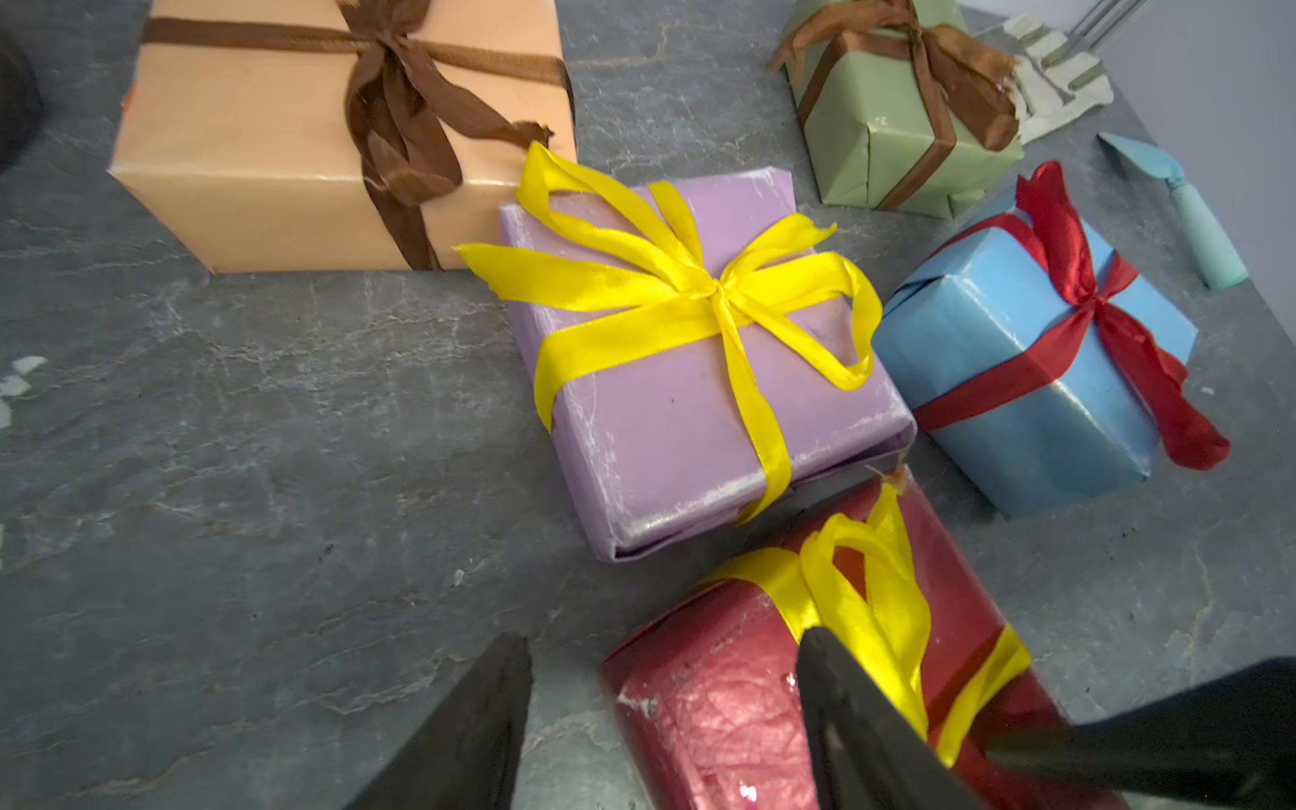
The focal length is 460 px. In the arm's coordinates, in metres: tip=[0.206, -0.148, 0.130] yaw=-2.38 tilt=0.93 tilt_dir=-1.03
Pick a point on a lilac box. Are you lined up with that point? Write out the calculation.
Lilac box: at (659, 462)
Where the gripper would land if lowered straight down: (577, 637)
Offset right in the picture ≈ 0.014 m
Offset up in the picture ≈ 0.052 m
Picture right, in the arm's axes = (cos(yaw), sin(yaw)) = (cos(-2.38), sin(-2.38)) = (-0.724, -0.690)
Picture up, in the arm's axes = (-sin(yaw), cos(yaw)) = (0.690, -0.724)
Move = offset right × picture right + offset up × picture up = 0.014 × (-0.724, -0.690) + 0.052 × (0.690, -0.724) = (0.026, -0.047) m
New position = tip + move = (0.206, -0.148) + (0.026, -0.047) = (0.232, -0.195) m
Length of the move = √(0.026² + (-0.047)²) = 0.054 m
Lined up (within 0.02 m)? 0.054 ≥ 0.02, so no
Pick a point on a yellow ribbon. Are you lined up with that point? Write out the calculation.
Yellow ribbon: at (681, 308)
Where the gripper would land if lowered straight down: (577, 637)
Offset right in the picture ≈ 0.021 m
Offset up in the picture ≈ 0.108 m
Picture right, in the arm's axes = (cos(yaw), sin(yaw)) = (cos(-2.38), sin(-2.38)) = (-0.724, -0.690)
Picture up, in the arm's axes = (-sin(yaw), cos(yaw)) = (0.690, -0.724)
Move = offset right × picture right + offset up × picture up = 0.021 × (-0.724, -0.690) + 0.108 × (0.690, -0.724) = (0.059, -0.093) m
New position = tip + move = (0.206, -0.148) + (0.059, -0.093) = (0.265, -0.241) m
Length of the move = √(0.059² + (-0.093)²) = 0.110 m
Lined up (within 0.02 m)? 0.110 ≥ 0.02, so no
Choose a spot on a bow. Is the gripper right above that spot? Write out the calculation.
Bow: at (1055, 240)
Where the gripper would land if lowered straight down: (577, 637)
Offset right in the picture ≈ 0.231 m
Offset up in the picture ≈ 0.180 m
Picture right, in the arm's axes = (cos(yaw), sin(yaw)) = (cos(-2.38), sin(-2.38)) = (-0.724, -0.690)
Picture up, in the arm's axes = (-sin(yaw), cos(yaw)) = (0.690, -0.724)
Move = offset right × picture right + offset up × picture up = 0.231 × (-0.724, -0.690) + 0.180 × (0.690, -0.724) = (-0.043, -0.290) m
New position = tip + move = (0.206, -0.148) + (-0.043, -0.290) = (0.163, -0.438) m
Length of the move = √((-0.043)² + (-0.290)²) = 0.293 m
Lined up (within 0.02 m)? 0.293 ≥ 0.02, so no
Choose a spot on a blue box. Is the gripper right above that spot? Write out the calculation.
Blue box: at (1064, 445)
Where the gripper would land if lowered straight down: (577, 637)
Offset right in the picture ≈ 0.229 m
Offset up in the picture ≈ 0.081 m
Picture right, in the arm's axes = (cos(yaw), sin(yaw)) = (cos(-2.38), sin(-2.38)) = (-0.724, -0.690)
Picture up, in the arm's axes = (-sin(yaw), cos(yaw)) = (0.690, -0.724)
Move = offset right × picture right + offset up × picture up = 0.229 × (-0.724, -0.690) + 0.081 × (0.690, -0.724) = (-0.110, -0.217) m
New position = tip + move = (0.206, -0.148) + (-0.110, -0.217) = (0.096, -0.365) m
Length of the move = √((-0.110)² + (-0.217)²) = 0.243 m
Lined up (within 0.02 m)? 0.243 ≥ 0.02, so no
